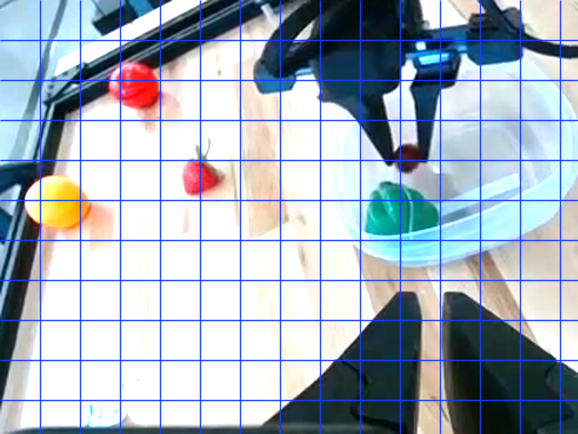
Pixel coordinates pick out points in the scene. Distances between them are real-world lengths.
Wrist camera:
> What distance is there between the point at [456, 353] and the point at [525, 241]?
10.9 inches
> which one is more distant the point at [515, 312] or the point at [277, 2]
the point at [277, 2]
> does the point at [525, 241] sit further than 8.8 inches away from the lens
yep
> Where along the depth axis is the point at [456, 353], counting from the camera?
3.4 inches
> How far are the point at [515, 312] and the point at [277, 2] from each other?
20.5 inches
